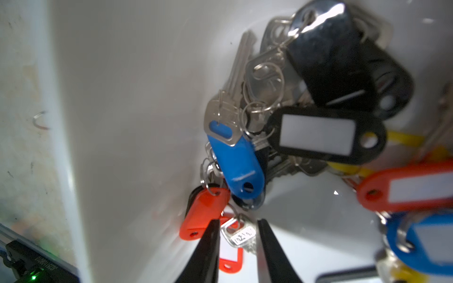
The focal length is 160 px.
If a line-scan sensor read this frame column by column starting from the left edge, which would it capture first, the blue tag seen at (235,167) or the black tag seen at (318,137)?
The blue tag
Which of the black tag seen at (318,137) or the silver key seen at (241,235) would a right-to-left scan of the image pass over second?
The silver key
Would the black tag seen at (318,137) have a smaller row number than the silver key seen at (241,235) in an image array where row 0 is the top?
Yes
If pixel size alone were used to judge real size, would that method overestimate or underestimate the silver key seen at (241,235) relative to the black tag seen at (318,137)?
Underestimate
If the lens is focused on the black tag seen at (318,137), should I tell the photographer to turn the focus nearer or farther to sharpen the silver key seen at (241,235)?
Farther
